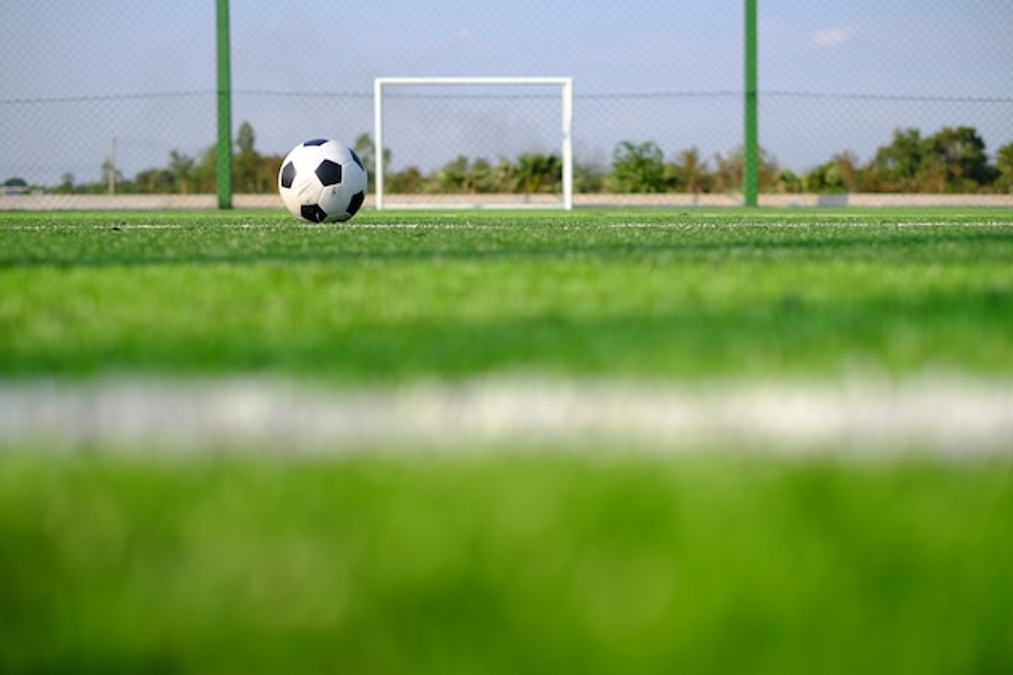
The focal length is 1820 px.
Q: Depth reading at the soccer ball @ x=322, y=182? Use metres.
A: 4.52
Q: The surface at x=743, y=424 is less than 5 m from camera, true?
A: Yes
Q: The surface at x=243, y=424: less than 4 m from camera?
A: Yes
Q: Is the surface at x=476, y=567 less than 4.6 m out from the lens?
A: Yes
